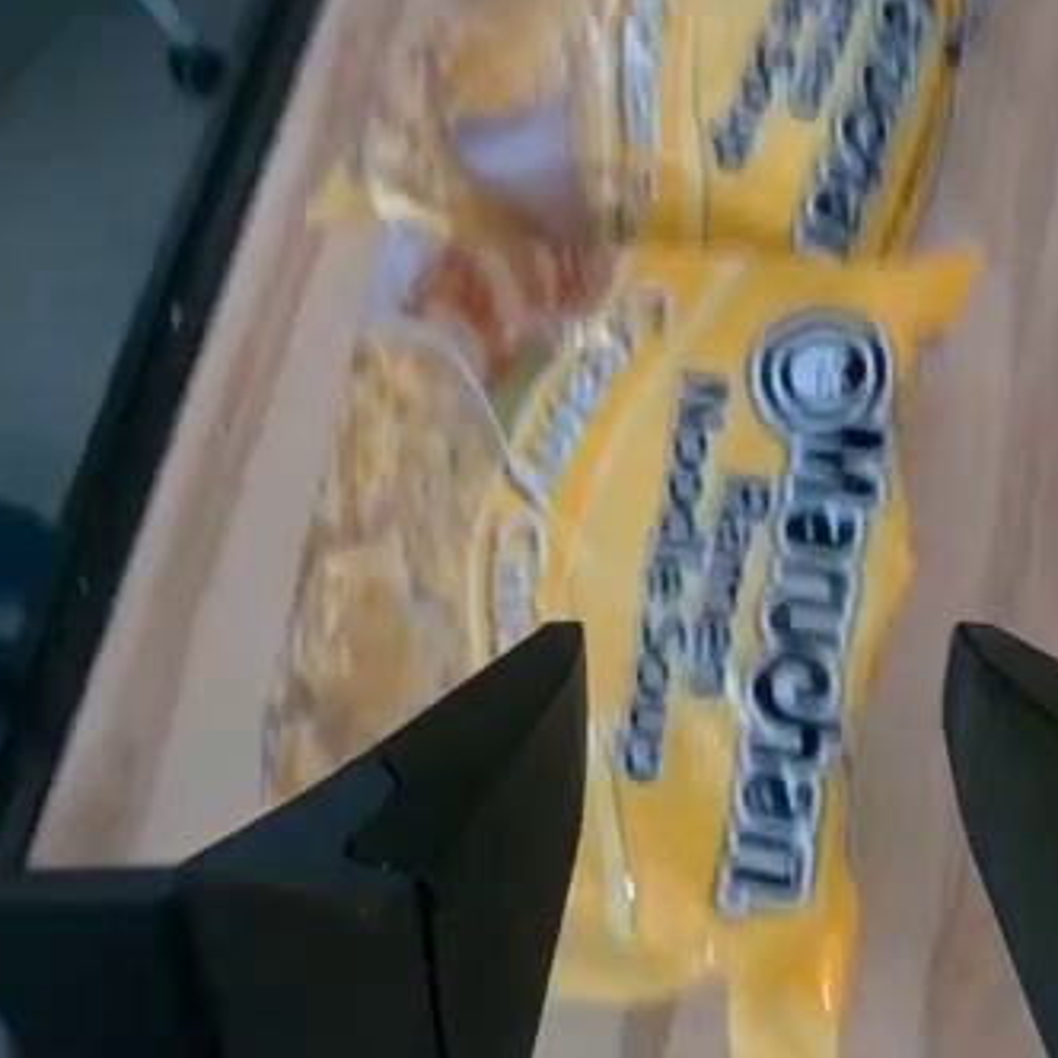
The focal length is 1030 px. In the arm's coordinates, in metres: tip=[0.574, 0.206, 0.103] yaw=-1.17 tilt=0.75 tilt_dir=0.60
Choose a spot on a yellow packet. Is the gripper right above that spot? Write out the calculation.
Yellow packet: pixel (747, 603)
Where the gripper would land: (816, 749)
Error right in the picture: about -0.011 m
Error up in the picture: about 0.023 m
Picture right, in the arm's axes = (cos(yaw), sin(yaw)) = (cos(-1.17), sin(-1.17)) = (0.390, -0.921)
Picture up, in the arm's axes = (-sin(yaw), cos(yaw)) = (0.921, 0.390)
Move = error right * picture right + error up * picture up = -0.011 * (0.390, -0.921) + 0.023 * (0.921, 0.390) = (0.017, 0.019) m
Goal = tip + move = (0.574, 0.206) + (0.017, 0.019) = (0.591, 0.225) m
Distance to move = sqrt(0.017^2 + 0.019^2) = 0.025 m
Lined up (within 0.02 m)? 0.025 >= 0.02, so no
